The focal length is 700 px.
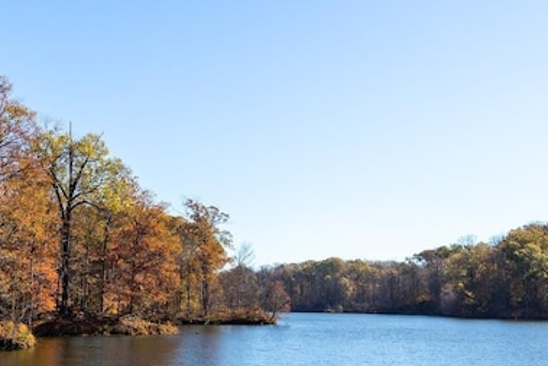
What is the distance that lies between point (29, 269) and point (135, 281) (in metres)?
17.7

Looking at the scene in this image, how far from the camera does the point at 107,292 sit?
56.1 metres

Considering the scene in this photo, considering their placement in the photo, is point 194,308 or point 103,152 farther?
point 194,308

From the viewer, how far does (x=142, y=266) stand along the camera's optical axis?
5850 cm

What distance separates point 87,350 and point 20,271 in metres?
7.15

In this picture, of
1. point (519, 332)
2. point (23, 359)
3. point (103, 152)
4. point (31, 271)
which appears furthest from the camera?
point (519, 332)

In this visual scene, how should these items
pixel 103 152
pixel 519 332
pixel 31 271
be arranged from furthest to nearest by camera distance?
pixel 519 332
pixel 103 152
pixel 31 271

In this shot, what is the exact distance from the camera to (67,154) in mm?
53388

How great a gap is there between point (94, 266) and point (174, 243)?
7.15m

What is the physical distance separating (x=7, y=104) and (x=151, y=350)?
14979 mm

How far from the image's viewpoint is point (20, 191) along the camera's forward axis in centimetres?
3748

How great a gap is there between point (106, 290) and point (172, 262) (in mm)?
7480

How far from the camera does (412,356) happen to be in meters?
39.2

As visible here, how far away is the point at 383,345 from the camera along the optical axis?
160 feet

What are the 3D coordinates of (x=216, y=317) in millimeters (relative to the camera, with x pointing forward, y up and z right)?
(73313, -14237, -6129)

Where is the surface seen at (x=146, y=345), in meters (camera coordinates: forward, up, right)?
(41.38, -9.71, -7.63)

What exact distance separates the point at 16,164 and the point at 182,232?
120ft

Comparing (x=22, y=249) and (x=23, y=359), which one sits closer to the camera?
(x=23, y=359)

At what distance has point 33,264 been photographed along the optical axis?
42159 mm

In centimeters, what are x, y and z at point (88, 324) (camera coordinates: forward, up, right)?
(5038, -1036, -1353)

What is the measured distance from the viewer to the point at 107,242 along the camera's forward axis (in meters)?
58.8

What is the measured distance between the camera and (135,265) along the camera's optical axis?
192ft
